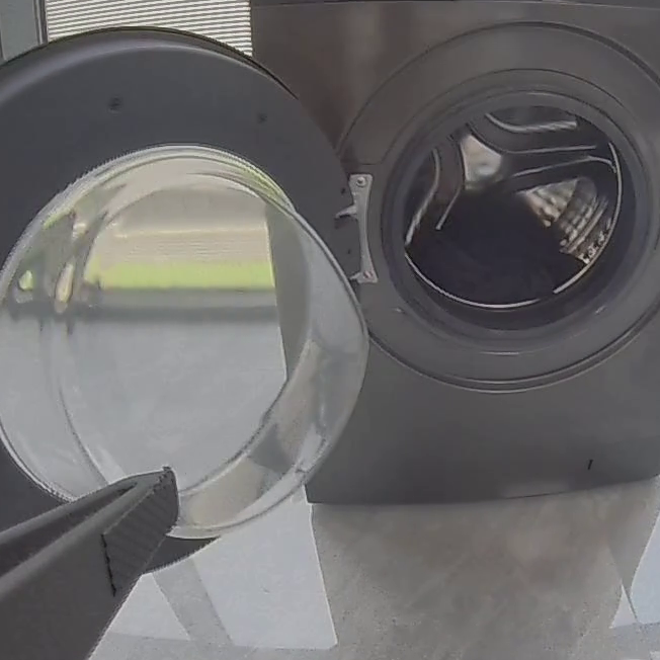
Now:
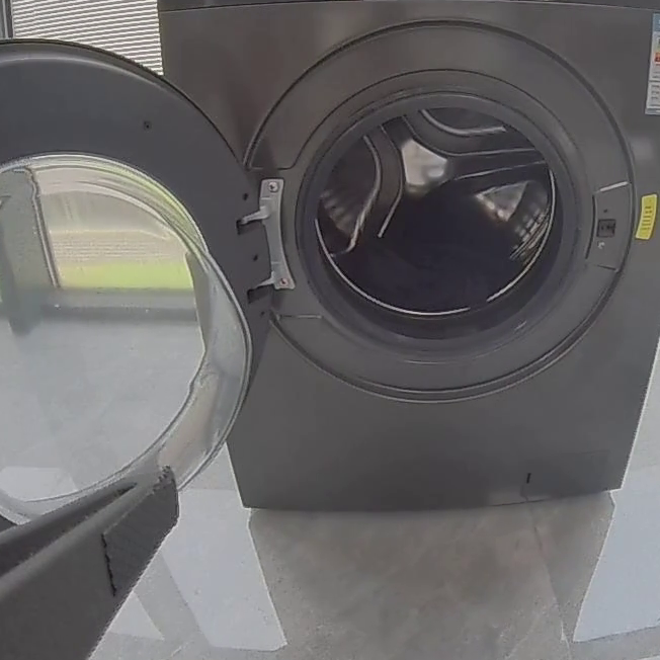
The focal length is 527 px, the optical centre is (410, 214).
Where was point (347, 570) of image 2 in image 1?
[417, 561]
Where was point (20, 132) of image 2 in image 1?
[145, 121]
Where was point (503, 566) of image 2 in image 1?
[568, 551]
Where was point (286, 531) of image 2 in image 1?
[353, 525]
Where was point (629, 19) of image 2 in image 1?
out of view
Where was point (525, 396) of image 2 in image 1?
[592, 384]
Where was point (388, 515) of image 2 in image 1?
[451, 506]
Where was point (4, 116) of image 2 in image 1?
[129, 104]
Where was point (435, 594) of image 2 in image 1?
[506, 581]
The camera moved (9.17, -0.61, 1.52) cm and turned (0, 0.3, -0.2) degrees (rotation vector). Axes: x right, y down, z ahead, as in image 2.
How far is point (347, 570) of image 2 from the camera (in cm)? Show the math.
Same point in image 1: (417, 561)
Lens distortion: too large to triangulate
Depth by eye ≈ 64.3 cm
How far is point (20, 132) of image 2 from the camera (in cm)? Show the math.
Same point in image 1: (145, 121)
Lens distortion: too large to triangulate
Depth by eye ≈ 31.6 cm
